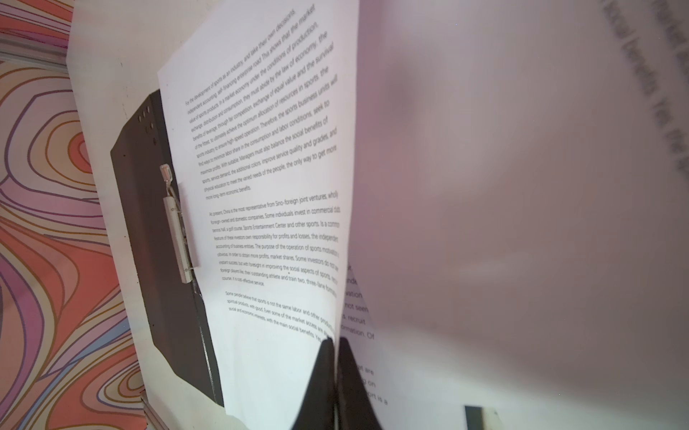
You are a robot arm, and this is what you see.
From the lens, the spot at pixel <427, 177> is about 0.092 m away.
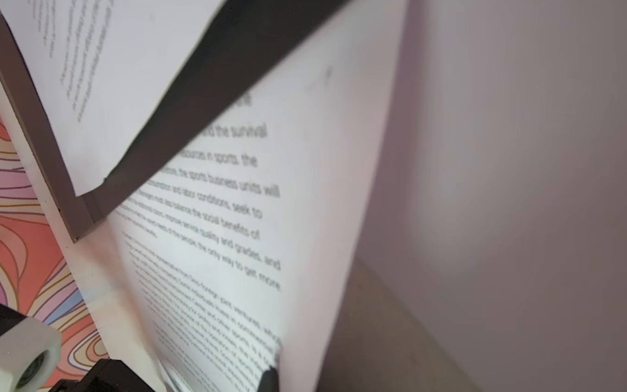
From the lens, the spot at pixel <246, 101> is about 0.061 m away.
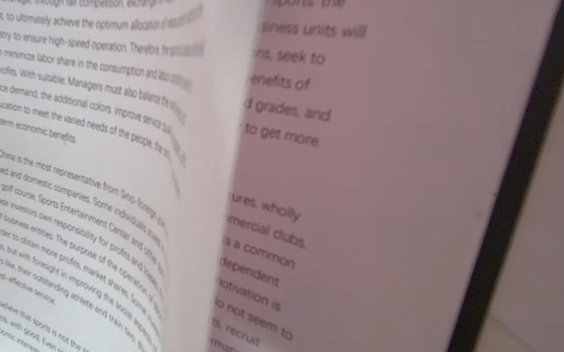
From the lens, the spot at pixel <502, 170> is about 0.103 m away.
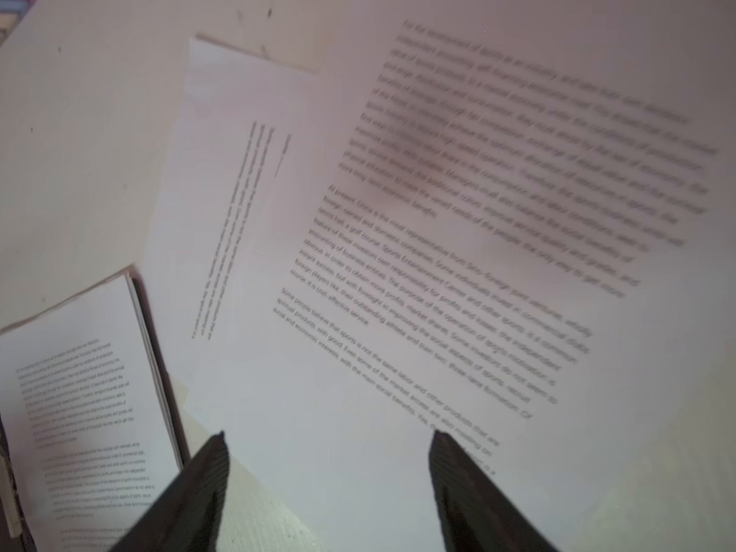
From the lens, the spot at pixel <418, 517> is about 0.174 m away.
